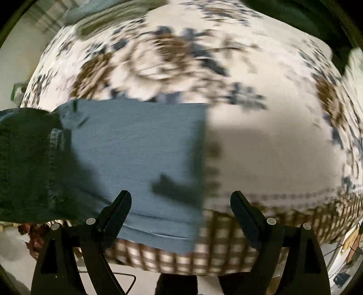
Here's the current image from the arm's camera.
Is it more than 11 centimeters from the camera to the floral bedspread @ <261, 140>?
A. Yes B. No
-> A.
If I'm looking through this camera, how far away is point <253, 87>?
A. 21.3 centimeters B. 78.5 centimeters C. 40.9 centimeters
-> A.
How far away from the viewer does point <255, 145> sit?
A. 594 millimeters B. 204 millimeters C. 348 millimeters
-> B.
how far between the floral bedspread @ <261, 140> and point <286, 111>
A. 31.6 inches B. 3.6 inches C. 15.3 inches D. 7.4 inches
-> B.
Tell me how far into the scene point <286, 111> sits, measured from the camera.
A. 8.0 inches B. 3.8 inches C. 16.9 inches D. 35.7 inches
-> A.
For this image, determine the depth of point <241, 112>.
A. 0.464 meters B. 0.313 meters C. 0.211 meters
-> C.
